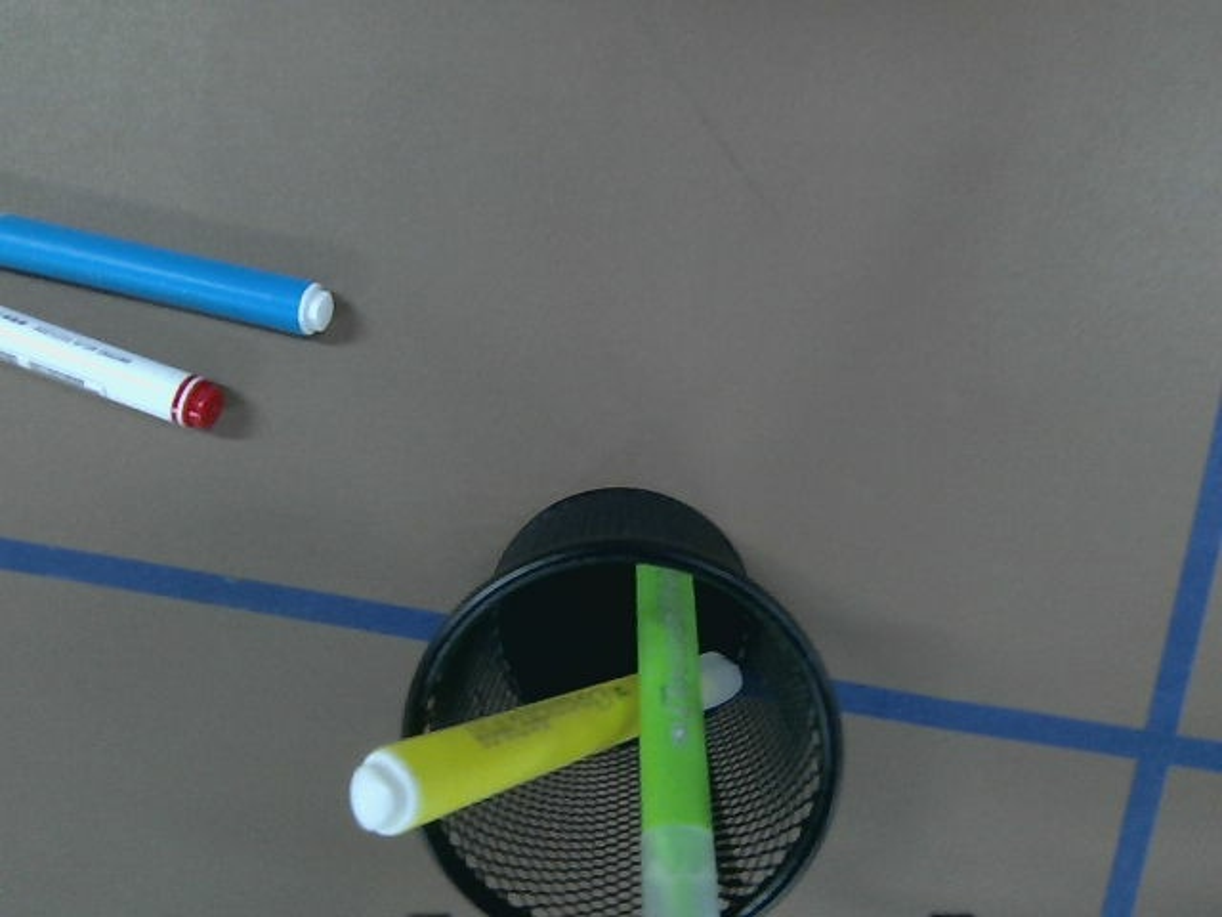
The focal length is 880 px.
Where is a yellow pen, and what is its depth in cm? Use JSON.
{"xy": [422, 778], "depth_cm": 16.1}
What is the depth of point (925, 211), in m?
0.259
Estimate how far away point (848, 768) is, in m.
0.277
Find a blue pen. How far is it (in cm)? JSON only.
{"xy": [201, 285], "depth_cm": 25.3}
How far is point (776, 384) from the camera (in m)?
0.265
